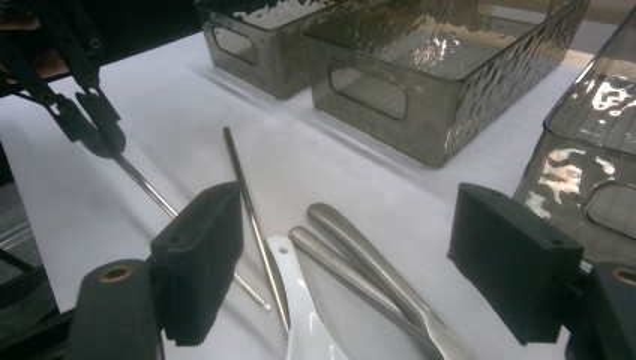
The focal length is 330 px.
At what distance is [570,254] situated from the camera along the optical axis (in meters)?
0.06

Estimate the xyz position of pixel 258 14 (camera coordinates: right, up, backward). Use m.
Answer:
(-0.080, 0.231, -0.448)

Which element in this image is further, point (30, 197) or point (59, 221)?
point (30, 197)

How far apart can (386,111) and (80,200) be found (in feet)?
0.87

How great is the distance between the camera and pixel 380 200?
0.797 feet

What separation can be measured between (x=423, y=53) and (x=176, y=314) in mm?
416

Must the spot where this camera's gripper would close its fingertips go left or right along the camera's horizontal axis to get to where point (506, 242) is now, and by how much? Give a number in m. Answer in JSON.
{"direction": "right", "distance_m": 0.035}

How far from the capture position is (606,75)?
0.33m

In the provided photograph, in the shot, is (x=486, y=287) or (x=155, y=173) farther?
(x=155, y=173)

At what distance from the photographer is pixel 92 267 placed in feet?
0.73

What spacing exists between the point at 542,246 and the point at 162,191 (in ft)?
0.88

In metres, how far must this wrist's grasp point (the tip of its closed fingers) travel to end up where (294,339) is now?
0.10

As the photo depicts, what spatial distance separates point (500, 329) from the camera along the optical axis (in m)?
0.17

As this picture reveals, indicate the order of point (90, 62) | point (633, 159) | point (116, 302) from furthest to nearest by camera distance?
point (90, 62)
point (633, 159)
point (116, 302)

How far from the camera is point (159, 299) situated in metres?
0.07

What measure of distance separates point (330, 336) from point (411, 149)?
0.517 feet

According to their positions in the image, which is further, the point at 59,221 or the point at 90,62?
the point at 59,221

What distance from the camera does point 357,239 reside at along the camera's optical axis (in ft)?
0.71

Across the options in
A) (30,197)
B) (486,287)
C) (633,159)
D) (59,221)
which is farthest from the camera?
(30,197)

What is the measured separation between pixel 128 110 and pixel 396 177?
307 mm

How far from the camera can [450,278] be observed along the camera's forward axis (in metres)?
0.20

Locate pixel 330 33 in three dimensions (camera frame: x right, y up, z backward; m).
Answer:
(0.013, 0.141, -0.310)

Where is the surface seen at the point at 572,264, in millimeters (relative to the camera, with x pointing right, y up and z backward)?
(51, -17, -65)

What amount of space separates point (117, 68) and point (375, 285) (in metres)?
0.46

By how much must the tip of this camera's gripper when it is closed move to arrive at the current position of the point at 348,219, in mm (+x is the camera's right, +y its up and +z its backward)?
(14, -19, -121)

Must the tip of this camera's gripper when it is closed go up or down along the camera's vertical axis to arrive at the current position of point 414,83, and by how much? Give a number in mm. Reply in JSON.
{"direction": "up", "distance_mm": 76}

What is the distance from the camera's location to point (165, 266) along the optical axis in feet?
0.22
